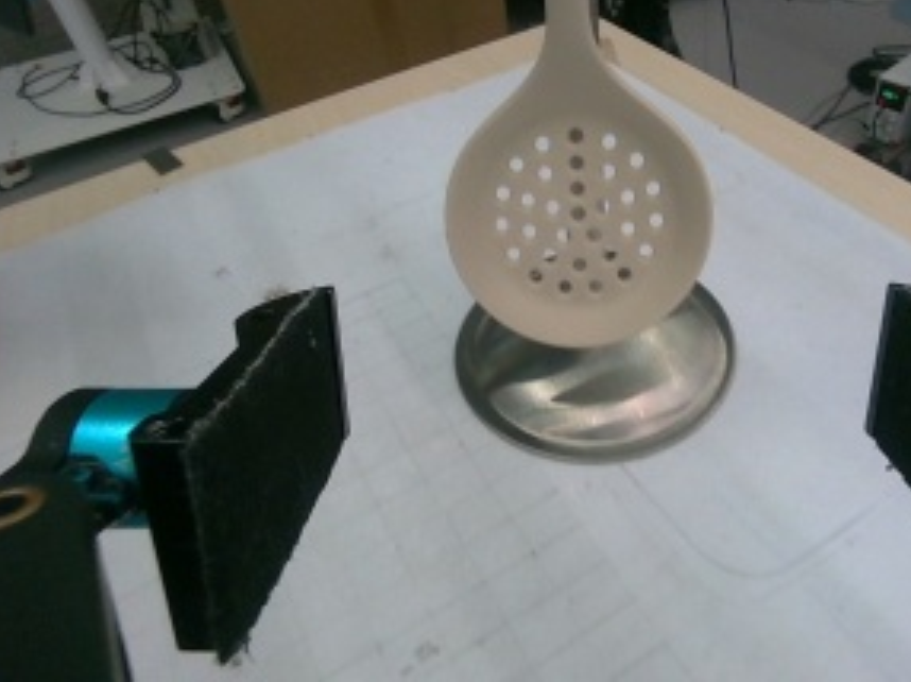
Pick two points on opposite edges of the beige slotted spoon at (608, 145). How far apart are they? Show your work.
Actual span ≈ 8.7 cm
Edge pixels: (498, 108), (706, 179)
Apparent span = √((706 - 498)² + (179 - 108)²) = 220 px
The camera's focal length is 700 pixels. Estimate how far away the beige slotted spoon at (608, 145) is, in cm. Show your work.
Depth = focal length · actual span / apparent span = 700 · 8.7 / 220 = 27.7 cm
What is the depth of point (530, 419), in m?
0.334
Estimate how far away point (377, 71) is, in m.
1.913
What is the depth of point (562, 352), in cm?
36.0
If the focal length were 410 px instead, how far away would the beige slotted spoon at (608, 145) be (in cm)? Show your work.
Depth = focal length · actual span / apparent span = 410 · 8.7 / 220 = 16.2 cm
